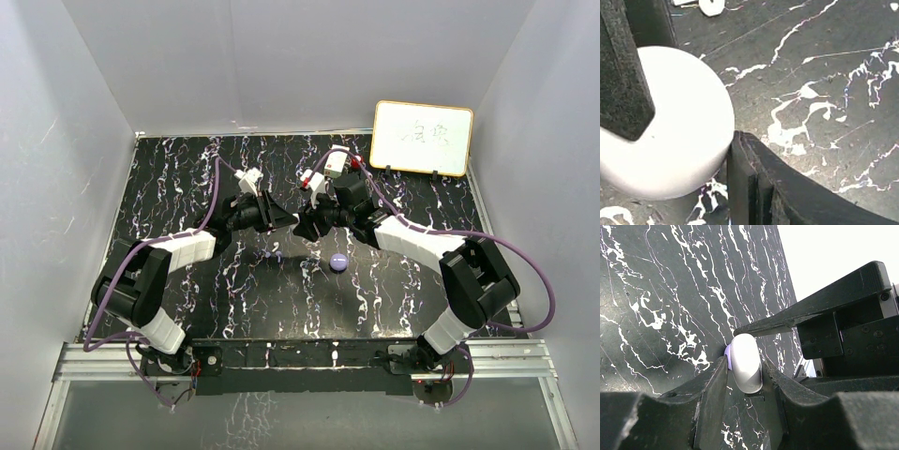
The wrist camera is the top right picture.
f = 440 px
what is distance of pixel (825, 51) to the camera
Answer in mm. About 269 millimeters
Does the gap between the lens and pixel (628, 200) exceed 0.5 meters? No
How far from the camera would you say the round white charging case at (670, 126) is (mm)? About 127 millimeters
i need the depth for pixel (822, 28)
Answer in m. About 0.271 meters
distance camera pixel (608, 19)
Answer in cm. About 10.6 centimeters
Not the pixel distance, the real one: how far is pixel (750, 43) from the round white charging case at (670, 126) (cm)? About 15.1 centimeters
